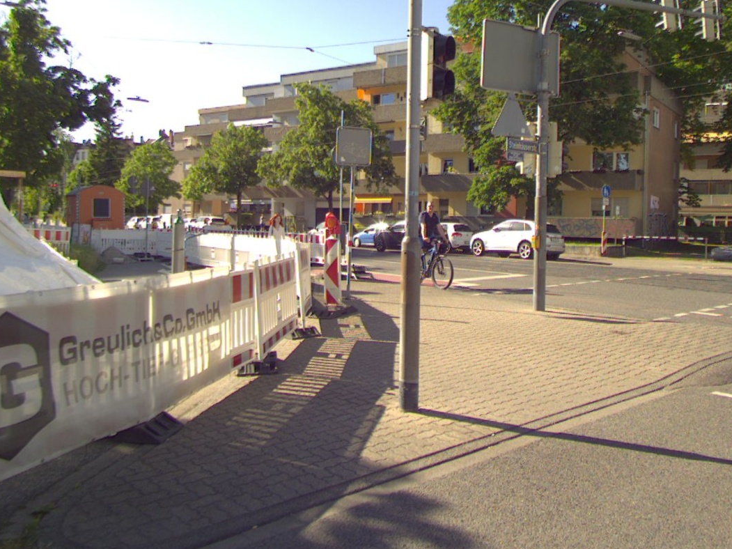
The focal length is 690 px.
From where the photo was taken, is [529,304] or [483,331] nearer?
[483,331]

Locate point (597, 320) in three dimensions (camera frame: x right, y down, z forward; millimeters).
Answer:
(3330, 630, 10098)

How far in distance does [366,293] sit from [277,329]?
5456mm

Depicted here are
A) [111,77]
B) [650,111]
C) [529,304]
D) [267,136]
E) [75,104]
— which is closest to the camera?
[529,304]

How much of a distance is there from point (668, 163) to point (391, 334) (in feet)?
136

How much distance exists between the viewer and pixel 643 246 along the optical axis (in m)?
38.1

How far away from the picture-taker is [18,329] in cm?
381

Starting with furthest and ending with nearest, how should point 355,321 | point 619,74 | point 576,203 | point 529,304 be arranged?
point 576,203 → point 619,74 → point 529,304 → point 355,321

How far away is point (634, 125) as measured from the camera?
122 ft

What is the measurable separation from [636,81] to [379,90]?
21092 mm

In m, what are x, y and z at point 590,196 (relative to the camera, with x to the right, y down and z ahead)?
(13.98, -4.67, 43.28)

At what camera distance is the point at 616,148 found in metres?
42.3

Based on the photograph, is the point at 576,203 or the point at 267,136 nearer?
the point at 576,203

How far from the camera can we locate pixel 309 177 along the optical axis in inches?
1809

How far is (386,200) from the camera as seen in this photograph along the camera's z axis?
55.5m

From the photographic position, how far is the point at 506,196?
37.4 metres

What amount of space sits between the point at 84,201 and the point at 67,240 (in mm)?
7712

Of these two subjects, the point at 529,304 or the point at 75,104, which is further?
the point at 75,104

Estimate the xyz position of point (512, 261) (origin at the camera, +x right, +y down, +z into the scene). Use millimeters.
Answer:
(5160, -450, 24441)

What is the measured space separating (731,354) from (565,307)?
414 cm

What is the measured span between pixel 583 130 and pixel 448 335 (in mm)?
29852

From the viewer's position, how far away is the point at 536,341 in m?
8.42

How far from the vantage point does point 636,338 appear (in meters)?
8.70
